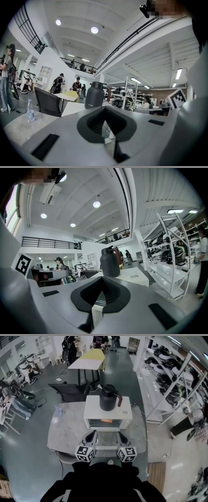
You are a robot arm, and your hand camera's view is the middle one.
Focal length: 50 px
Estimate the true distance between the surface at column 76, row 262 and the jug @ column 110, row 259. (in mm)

about 5395 mm

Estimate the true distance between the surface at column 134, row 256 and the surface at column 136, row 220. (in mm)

about 3840 mm

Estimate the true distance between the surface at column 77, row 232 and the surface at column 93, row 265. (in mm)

about 4195 mm

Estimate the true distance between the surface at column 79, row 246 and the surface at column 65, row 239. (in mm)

about 1727 mm

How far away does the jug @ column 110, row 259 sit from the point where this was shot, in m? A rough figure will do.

about 0.32 m

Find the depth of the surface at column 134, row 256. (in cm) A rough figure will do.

about 443 cm

